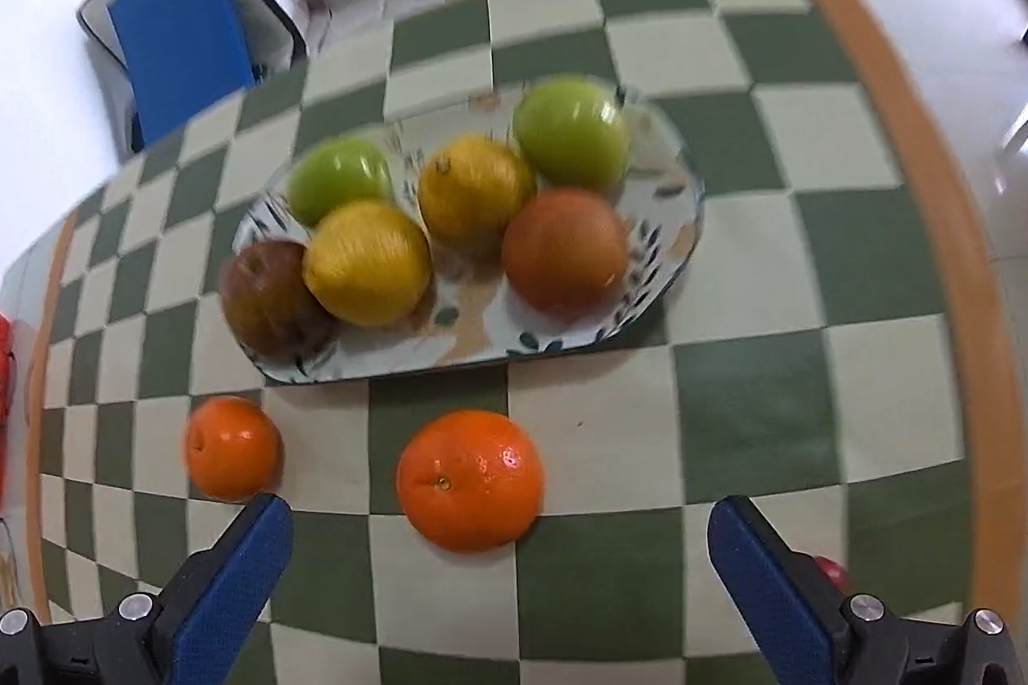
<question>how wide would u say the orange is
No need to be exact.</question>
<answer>6 centimeters</answer>
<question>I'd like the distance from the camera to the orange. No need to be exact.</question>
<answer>20 centimeters</answer>
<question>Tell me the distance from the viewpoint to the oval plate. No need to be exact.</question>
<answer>22 centimeters</answer>
